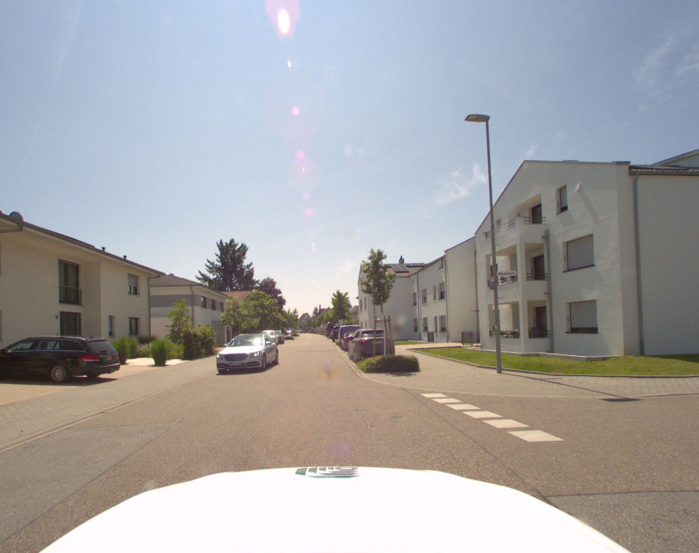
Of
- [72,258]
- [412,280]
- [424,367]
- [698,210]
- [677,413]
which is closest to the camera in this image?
[677,413]

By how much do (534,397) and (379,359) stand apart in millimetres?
6339

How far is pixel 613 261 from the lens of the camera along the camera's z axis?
16551 mm

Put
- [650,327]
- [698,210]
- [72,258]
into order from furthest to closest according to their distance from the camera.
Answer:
[72,258], [698,210], [650,327]

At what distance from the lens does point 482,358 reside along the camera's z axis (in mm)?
16730

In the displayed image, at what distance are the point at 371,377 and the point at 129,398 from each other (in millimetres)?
7035

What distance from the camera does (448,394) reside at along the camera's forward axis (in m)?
8.58

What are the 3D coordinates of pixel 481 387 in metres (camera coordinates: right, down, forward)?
(3.30, 2.77, 9.61)

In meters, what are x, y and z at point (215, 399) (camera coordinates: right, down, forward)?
(-3.09, 2.80, 8.31)

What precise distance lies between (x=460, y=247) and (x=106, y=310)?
26490mm

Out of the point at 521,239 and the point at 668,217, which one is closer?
the point at 668,217

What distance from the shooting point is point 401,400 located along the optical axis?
7.77 meters

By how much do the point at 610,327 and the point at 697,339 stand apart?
3284 mm

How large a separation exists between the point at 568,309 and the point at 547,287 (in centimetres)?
157

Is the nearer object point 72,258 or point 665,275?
point 665,275

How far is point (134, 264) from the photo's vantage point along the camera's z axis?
23.1m

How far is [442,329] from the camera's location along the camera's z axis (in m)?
34.8

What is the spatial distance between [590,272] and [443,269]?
54.2ft

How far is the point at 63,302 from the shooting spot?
66.2 feet

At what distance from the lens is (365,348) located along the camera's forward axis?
16825 millimetres

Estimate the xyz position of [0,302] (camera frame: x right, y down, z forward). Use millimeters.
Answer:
(-14617, 1044, 14852)

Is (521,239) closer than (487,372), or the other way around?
(487,372)

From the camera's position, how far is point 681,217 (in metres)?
16.9
